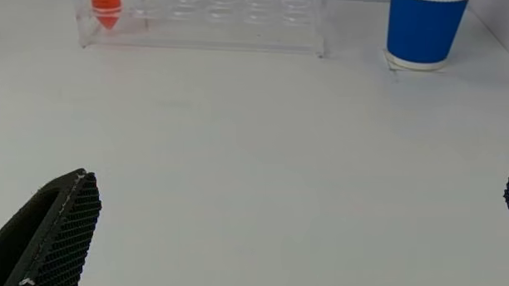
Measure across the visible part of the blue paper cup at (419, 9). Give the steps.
Real size ~ 6.3 cm
Opposite edges: (390, 7), (462, 13)
Size in pixels = sqrt((462 - 390)**2 + (13 - 7)**2) = 72 px
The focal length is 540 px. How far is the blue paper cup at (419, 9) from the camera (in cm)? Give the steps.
Depth = focal length * real size / size in pixels = 540 * 6.3 / 72 = 47.2 cm
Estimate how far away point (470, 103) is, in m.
0.465
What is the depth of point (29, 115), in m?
0.417
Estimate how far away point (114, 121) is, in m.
0.414
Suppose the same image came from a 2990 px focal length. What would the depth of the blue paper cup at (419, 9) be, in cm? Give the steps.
Depth = focal length * real size / size in pixels = 2990 * 6.3 / 72 = 261.6 cm
